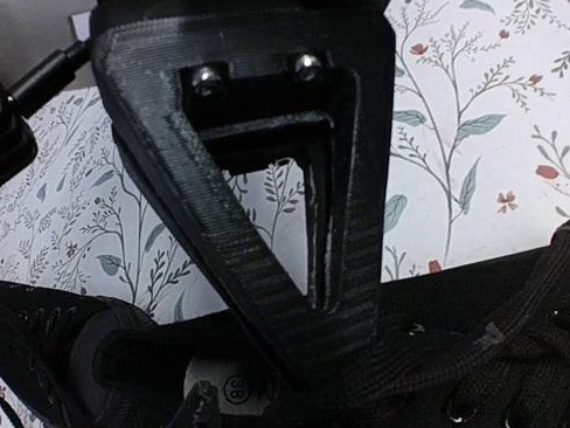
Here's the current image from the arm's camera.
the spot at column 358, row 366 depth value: 3.0 in
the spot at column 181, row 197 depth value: 2.8 in
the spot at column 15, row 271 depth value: 12.8 in
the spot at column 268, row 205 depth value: 8.8 in
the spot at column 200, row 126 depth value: 3.2 in
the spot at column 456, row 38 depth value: 8.6 in
